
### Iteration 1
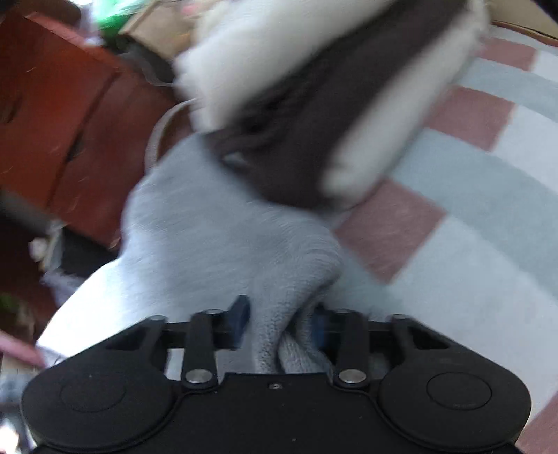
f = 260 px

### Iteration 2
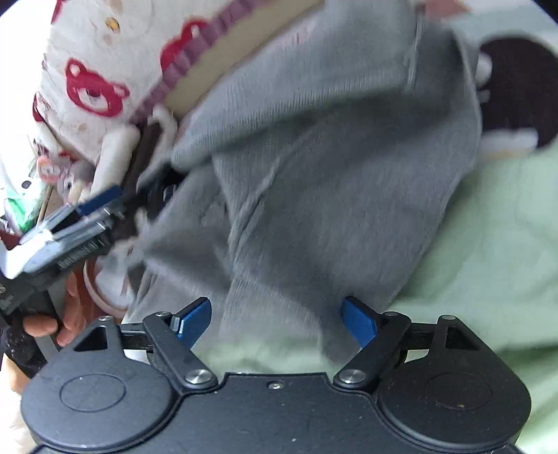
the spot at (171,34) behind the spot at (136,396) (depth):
33.3cm
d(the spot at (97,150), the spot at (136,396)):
94.8cm

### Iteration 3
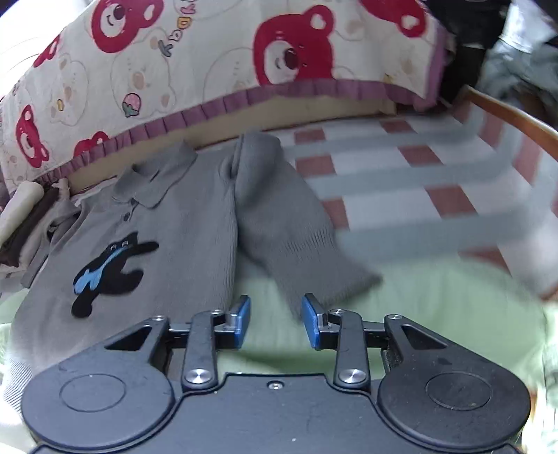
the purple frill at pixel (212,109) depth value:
56.2cm
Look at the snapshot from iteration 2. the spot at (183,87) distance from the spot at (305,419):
66.1cm
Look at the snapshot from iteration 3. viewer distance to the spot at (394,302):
22.6cm
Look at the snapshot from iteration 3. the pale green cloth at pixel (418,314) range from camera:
20.9cm
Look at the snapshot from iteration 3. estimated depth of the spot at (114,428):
3.3cm
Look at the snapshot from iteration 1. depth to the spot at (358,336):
7.4cm
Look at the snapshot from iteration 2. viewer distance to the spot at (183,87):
51.3cm
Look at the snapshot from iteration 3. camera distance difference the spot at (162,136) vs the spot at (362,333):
53.7cm
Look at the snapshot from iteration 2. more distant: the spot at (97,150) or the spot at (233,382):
the spot at (97,150)
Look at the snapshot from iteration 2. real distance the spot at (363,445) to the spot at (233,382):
3.3cm
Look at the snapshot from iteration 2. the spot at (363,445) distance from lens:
3.5cm
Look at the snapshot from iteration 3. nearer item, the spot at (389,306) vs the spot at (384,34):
the spot at (389,306)
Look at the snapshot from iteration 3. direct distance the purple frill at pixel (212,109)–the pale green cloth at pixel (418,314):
60.1cm
